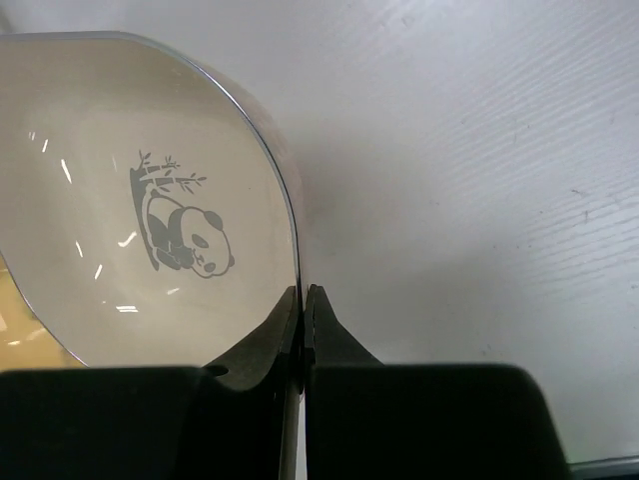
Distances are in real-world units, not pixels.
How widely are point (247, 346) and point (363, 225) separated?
0.485 ft

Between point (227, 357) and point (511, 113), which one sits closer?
point (227, 357)

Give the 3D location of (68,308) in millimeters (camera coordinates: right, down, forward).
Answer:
(-122, 32, 188)

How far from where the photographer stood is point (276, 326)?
10.1 centimetres

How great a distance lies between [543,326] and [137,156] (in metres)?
0.220

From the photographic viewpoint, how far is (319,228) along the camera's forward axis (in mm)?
237

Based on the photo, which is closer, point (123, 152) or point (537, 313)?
point (123, 152)

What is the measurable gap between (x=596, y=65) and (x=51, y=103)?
0.231 meters

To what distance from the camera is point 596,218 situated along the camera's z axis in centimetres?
18.4

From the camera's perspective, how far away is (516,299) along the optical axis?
21.1 cm

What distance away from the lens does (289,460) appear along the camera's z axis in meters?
0.070

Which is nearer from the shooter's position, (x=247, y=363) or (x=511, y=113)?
(x=247, y=363)

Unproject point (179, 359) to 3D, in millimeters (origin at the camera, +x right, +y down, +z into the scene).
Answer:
(-68, 56, 187)

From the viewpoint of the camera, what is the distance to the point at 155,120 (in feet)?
0.538

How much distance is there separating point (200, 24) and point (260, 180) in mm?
122

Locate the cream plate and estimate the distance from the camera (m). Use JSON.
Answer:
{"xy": [151, 220], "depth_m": 0.184}

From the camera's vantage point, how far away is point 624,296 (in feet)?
0.626

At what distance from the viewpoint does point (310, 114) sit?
8.51 inches
